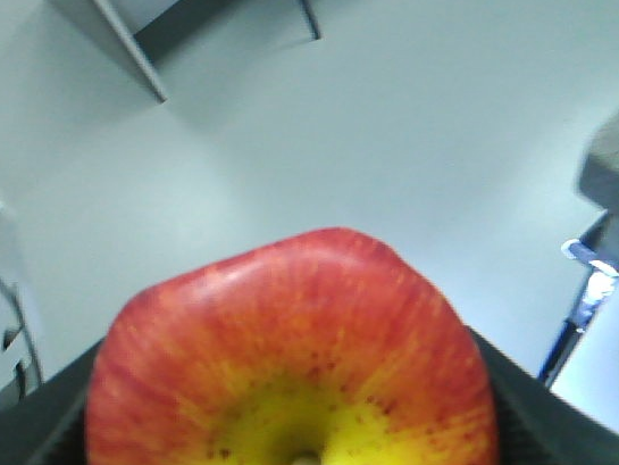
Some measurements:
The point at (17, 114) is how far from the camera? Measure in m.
1.724 m.
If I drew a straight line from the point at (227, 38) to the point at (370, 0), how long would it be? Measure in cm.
43.4 cm.
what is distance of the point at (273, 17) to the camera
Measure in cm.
166.7 cm.
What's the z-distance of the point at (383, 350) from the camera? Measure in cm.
8.5 cm.
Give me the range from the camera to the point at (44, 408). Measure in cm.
8.5 cm.
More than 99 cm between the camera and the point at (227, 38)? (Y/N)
Y.
